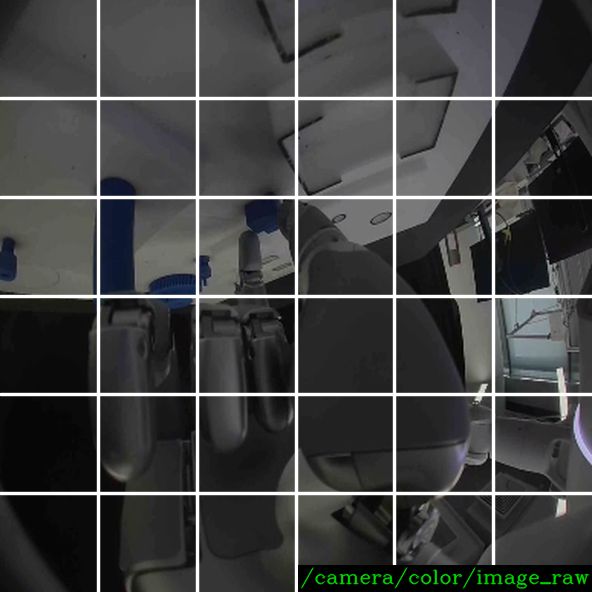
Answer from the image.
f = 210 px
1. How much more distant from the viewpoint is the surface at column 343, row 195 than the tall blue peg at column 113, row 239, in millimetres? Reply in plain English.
Around 82 mm, I think.
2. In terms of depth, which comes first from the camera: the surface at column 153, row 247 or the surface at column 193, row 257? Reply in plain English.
The surface at column 153, row 247 is in front.
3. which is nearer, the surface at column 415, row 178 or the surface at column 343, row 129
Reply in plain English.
The surface at column 343, row 129 is in front.
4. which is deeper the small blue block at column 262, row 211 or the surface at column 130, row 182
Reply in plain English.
The small blue block at column 262, row 211 sits farther back.
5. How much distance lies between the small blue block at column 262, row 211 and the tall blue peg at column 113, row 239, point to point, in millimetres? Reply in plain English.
That's roughly 86 mm.
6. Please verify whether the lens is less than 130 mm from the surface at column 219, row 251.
Nope.
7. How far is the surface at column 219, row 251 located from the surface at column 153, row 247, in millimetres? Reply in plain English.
Best guess: 60 mm.
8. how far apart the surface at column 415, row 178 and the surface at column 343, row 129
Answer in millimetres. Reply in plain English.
Straight line: 95 mm.
